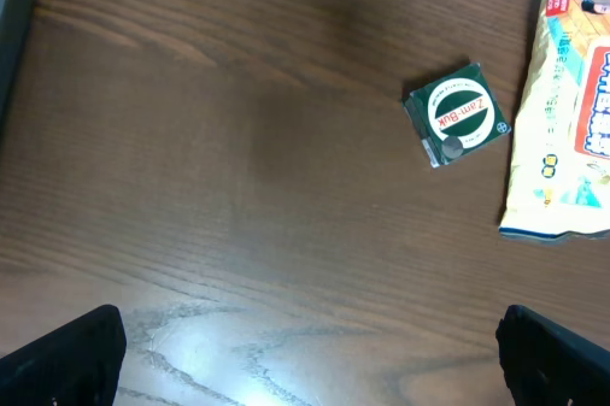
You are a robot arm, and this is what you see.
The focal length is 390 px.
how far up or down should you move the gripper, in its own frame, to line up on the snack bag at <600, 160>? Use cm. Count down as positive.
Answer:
4
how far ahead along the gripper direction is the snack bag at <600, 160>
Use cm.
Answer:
21
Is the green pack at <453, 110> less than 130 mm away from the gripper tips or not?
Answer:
No.
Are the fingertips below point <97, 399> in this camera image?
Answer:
No.
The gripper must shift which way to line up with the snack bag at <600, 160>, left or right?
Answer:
right
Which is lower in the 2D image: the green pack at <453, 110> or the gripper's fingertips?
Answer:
The gripper's fingertips.
